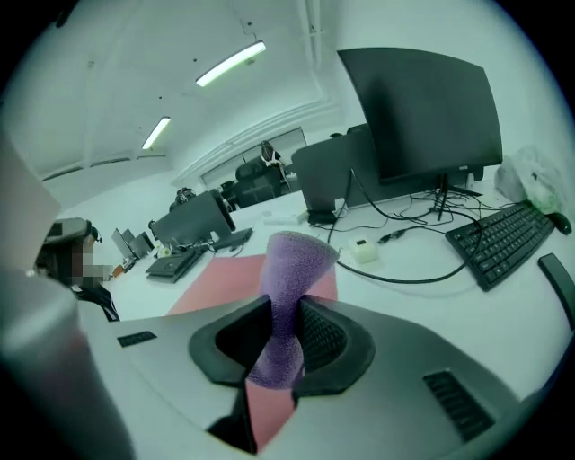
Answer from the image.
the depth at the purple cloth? 9.2 centimeters or so.
